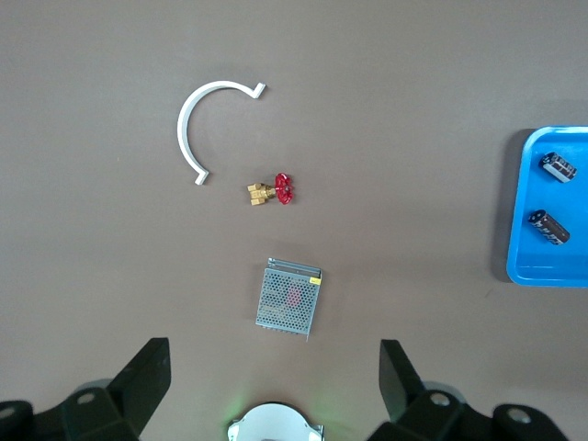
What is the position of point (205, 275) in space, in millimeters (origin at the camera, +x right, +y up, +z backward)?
(-171, -95, -666)

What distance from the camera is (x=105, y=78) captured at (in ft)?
1.974

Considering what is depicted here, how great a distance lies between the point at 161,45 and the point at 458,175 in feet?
1.783

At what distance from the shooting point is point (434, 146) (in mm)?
594

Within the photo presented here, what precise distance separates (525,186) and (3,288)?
3.189ft

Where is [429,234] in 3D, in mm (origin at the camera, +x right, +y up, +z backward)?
(233, -18, -626)

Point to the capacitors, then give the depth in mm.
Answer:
[559, 166], 549 mm

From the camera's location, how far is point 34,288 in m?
0.692

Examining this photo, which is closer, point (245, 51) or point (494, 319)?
point (245, 51)

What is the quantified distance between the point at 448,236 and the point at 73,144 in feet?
2.244

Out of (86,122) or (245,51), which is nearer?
(245,51)

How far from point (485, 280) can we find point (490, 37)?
40.6 cm

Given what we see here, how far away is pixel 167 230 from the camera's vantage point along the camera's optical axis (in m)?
0.652

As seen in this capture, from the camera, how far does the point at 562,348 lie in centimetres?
65.5

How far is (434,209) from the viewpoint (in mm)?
616

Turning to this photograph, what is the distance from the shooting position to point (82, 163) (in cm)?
63.5

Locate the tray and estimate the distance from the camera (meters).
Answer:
[528, 262], 0.620 meters

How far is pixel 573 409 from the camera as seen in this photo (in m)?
0.678

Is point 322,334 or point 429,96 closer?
point 429,96
